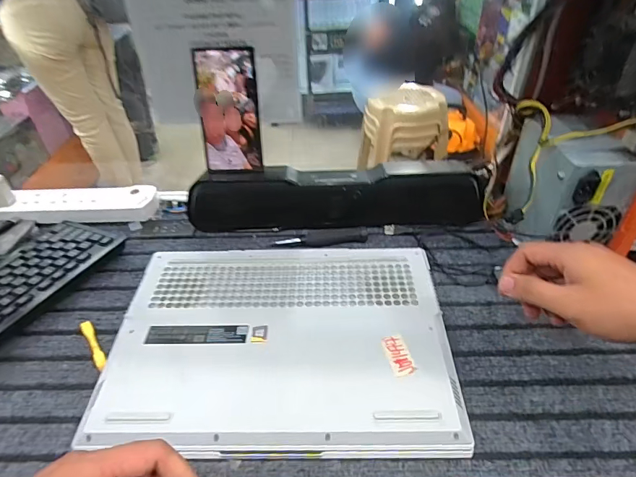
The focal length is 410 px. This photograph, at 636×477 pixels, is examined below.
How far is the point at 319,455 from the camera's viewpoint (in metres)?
0.371

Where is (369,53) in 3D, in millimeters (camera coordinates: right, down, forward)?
(305, -1093, 2445)

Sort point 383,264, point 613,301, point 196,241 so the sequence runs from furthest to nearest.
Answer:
1. point 196,241
2. point 383,264
3. point 613,301

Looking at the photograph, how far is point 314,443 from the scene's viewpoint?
372 mm

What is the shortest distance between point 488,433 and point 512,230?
0.329 meters

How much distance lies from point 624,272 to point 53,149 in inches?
84.80

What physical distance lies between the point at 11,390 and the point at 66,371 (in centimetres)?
5.1

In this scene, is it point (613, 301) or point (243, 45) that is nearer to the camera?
point (613, 301)

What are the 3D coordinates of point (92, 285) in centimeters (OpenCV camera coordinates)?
(-29.6, 6.1, 54.6)

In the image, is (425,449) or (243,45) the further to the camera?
(243,45)

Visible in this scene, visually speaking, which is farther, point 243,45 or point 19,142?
point 19,142

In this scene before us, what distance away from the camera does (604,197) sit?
1.600 ft

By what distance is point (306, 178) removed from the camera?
58.7 cm

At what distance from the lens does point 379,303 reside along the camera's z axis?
47.6 cm

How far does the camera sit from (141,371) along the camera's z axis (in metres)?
0.411

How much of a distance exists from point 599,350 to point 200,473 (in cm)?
42.3

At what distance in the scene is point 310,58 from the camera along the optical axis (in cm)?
240.6

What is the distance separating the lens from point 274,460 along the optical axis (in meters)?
0.370

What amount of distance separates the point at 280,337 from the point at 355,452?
13.3 cm

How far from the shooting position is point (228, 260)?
53.9 cm

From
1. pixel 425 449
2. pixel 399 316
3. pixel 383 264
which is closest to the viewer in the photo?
pixel 425 449

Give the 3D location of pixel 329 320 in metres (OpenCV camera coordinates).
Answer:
(0.013, 0.091, 0.458)

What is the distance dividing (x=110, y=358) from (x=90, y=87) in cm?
162.7
